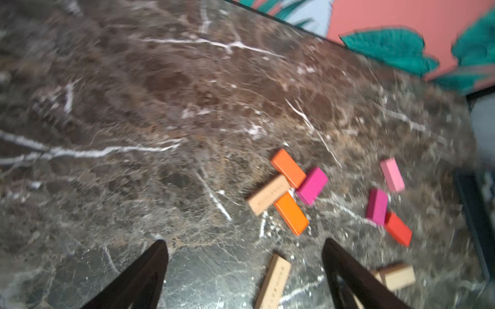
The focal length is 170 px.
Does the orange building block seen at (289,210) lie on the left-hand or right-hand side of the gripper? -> right
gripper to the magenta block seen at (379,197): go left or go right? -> right
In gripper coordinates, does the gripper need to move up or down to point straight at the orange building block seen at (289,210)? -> down
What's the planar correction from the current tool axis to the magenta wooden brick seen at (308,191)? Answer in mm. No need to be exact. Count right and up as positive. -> 112, -106
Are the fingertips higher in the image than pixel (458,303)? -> yes
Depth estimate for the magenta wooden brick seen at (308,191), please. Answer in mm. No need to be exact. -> 298
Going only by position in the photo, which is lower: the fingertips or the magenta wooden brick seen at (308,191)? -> the fingertips
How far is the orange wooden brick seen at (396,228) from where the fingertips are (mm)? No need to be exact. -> 397
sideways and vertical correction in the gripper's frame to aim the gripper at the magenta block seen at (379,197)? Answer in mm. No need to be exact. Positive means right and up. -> 269, -146
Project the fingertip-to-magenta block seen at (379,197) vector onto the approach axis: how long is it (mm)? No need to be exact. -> 203
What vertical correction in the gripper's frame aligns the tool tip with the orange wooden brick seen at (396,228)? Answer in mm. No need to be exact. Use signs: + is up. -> -193
